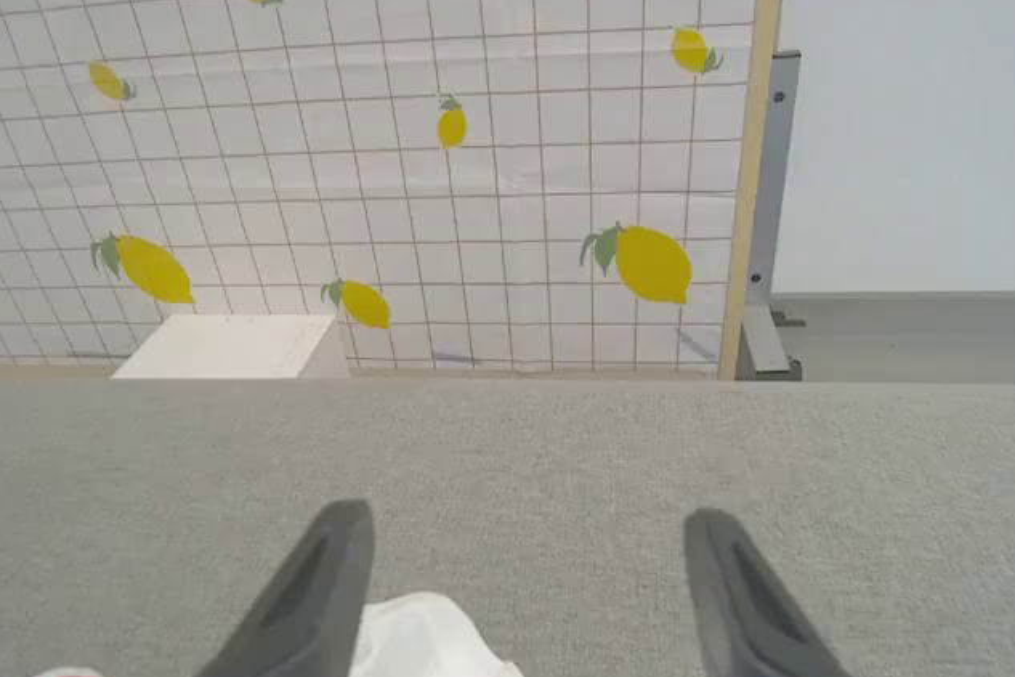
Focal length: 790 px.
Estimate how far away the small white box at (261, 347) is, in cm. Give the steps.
Physical size ≈ 22.7 cm
Edge pixels: (140, 347), (340, 347)
Apparent size = 340 - 140 = 200 px
Distance from the camera = focal length · physical size / apparent size = 790 · 22.7 / 200 = 89.7 cm
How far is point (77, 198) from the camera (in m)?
0.851
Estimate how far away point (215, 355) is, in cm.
84.9
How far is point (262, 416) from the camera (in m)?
0.376
